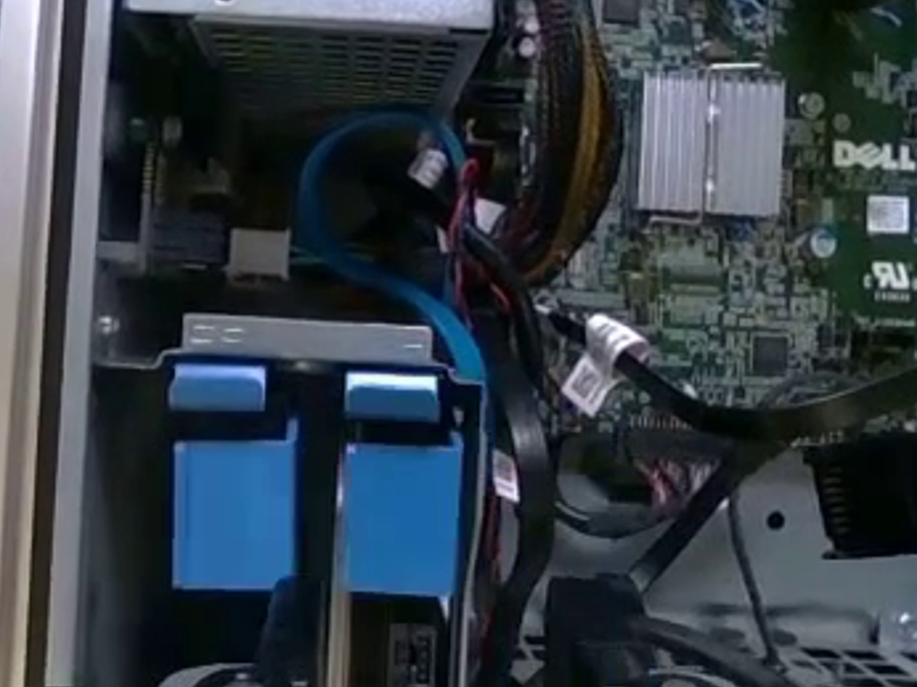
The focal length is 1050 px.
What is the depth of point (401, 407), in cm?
18.1
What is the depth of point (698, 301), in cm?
32.1
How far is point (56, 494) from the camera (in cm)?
16.9
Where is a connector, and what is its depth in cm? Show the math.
Location: (886, 484)
Opposite edges: (874, 437), (896, 554)
Size in pixels = √((896 − 874)² + (554 − 437)²) = 119 px
Physical size ≈ 1.4 cm
Distance = focal length × physical size ÷ size in pixels = 1050 × 1.4 ÷ 119 = 12.4 cm
